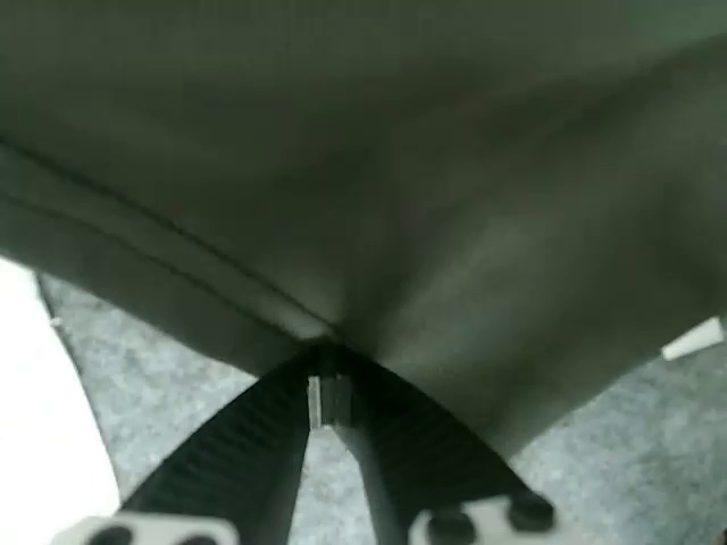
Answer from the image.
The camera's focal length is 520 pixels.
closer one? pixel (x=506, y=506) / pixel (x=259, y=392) Pixel (x=506, y=506) is nearer.
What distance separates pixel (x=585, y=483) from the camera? Approximately 182 millimeters.
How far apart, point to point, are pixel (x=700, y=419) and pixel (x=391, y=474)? About 136 millimeters, straight-line.
